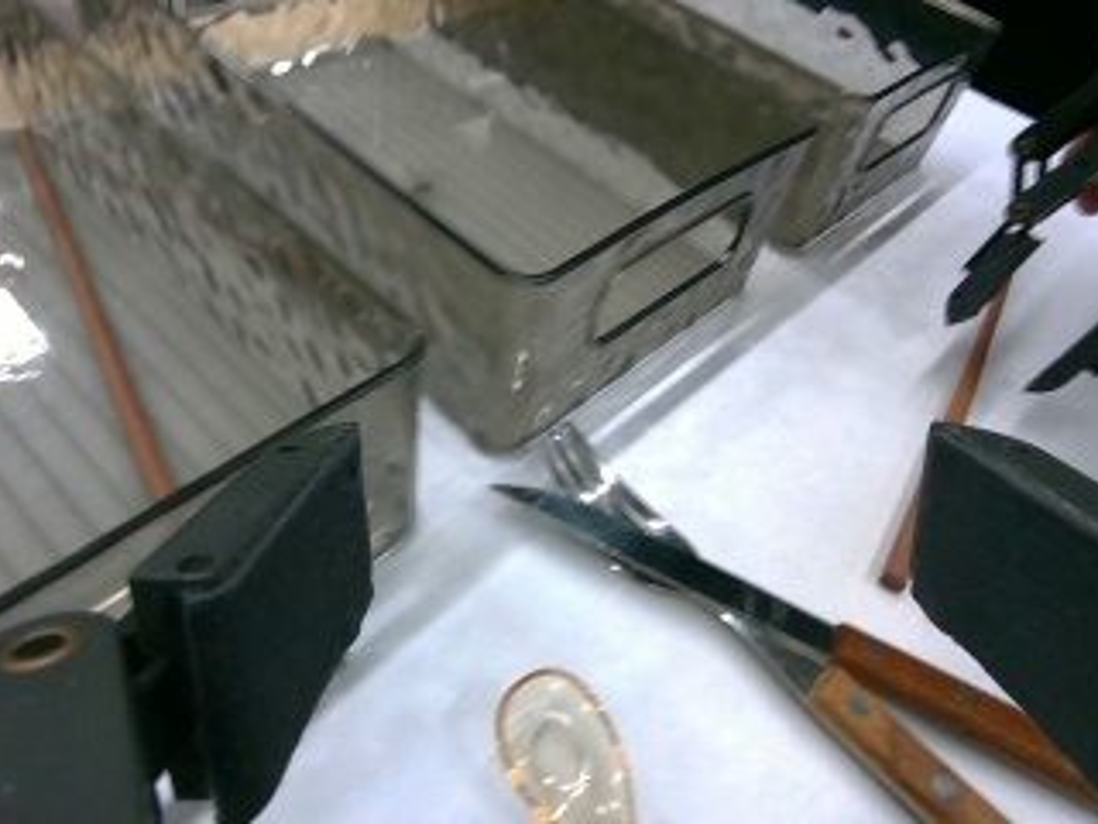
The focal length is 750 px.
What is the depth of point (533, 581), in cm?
21.7
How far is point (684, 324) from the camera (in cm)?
29.0
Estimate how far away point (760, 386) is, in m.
0.29
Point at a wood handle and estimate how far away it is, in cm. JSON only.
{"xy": [914, 781], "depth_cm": 18.6}
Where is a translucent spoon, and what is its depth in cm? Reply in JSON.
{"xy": [567, 767], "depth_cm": 18.6}
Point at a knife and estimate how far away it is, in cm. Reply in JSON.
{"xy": [808, 650], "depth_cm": 20.6}
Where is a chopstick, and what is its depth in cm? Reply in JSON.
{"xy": [962, 403], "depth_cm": 29.3}
